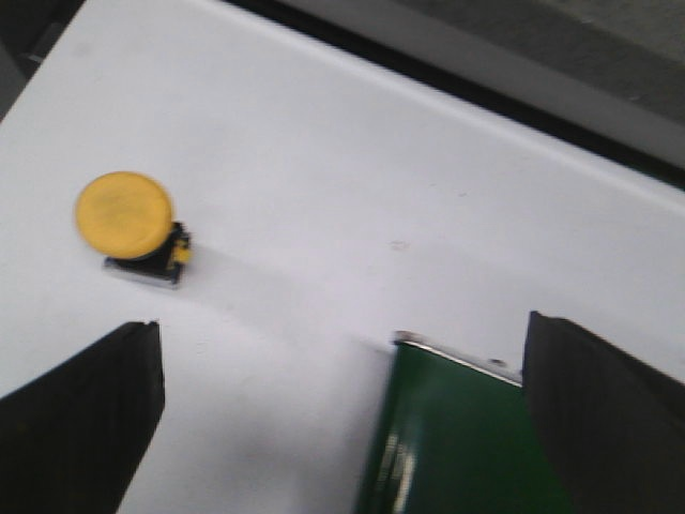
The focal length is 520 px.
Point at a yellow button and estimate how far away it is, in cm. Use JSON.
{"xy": [124, 211], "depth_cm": 21.3}
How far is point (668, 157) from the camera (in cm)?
34.8
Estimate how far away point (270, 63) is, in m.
0.334
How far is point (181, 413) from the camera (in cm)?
25.9
